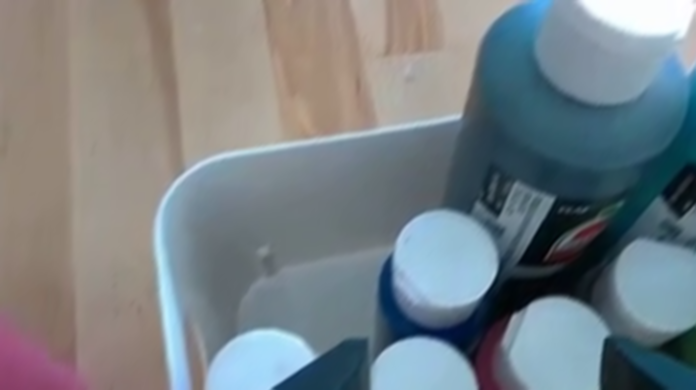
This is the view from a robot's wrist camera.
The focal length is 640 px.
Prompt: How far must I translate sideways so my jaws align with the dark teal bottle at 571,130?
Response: 17 millimeters right

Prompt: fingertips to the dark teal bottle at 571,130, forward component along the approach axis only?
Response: Approx. 43 millimeters

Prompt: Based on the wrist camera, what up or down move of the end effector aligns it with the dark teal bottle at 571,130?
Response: 34 millimeters up

